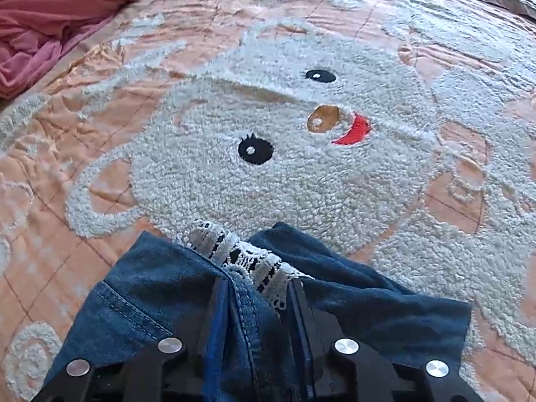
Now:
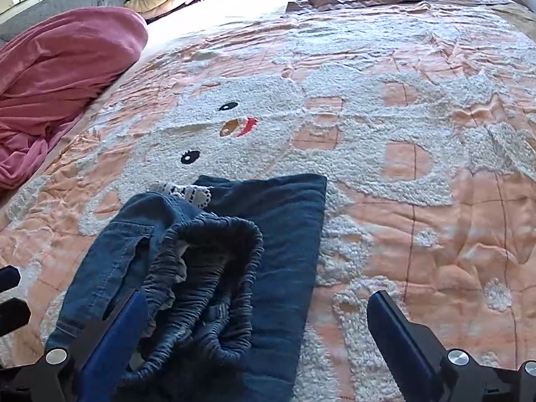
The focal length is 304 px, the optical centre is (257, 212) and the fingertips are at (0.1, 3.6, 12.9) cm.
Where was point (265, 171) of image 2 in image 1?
[380, 239]
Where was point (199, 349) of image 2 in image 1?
out of view
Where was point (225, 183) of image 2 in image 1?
[322, 258]
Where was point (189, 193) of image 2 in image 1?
[263, 272]
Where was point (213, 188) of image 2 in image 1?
[309, 279]
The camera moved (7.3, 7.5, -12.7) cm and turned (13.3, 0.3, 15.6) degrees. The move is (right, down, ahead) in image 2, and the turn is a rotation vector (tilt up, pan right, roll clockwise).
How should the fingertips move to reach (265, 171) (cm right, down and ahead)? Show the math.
Same point in image 1: (380, 239)
Lens distortion: small
Without the rotation = (380, 239) rotated by (-13.3, -0.3, -15.6) degrees = (395, 276)
Parallax in x = 395 − 265 = 130 px
Pixels from centre = 395 − 257 = 138 px
Depth = (focal length × move right − pixels from centre × move ahead) / parallax = (304 × 7.3 − 138 × (-12.7)) / 130 = (2219.2 − (-1752.6)) / 130 = 3971.8 / 130 = 30.6 cm
Right of the camera = (x − centre x) × depth / focal length = (265 − 257) × 30.6 / 304 = 0.8 cm
Down from the camera = (y − centre y) × depth / focal length = (171 − 212) × 30.6 / 304 = -4.1 cm
From the fingertips = (right, down, depth) − fingertips = (0.8, -4.1, 30.6) − (0.1, 3.6, 12.9) = (0.7, -7.7, 17.7) cm
Would closing now pinch that exact spot? no
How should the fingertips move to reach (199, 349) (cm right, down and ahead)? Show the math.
Same point in image 1: out of view, so can't triangulate
Depth ≈ 14.5 cm
Right of the camera ≈ -3.0 cm
Down from the camera ≈ 7.1 cm
From the fingertips = (right, down, depth) − fingertips = (-3.0, 7.1, 14.5) − (0.1, 3.6, 12.9) = (-3.1, 3.5, 1.6) cm
Would closing now pinch that exact spot? no
